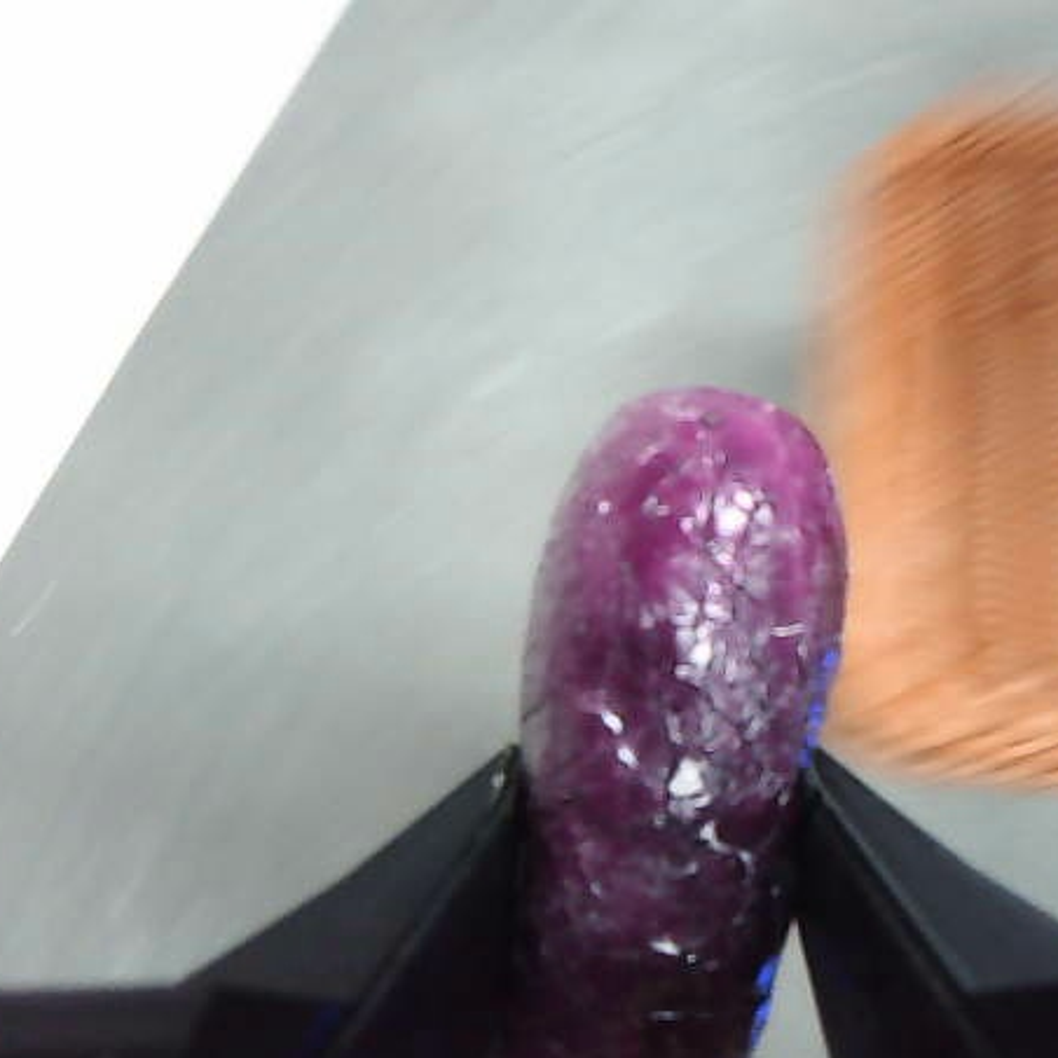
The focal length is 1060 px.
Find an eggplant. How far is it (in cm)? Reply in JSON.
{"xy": [684, 679], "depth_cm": 10.1}
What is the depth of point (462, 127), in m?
0.683
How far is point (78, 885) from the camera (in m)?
0.529
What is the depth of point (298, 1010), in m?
0.068
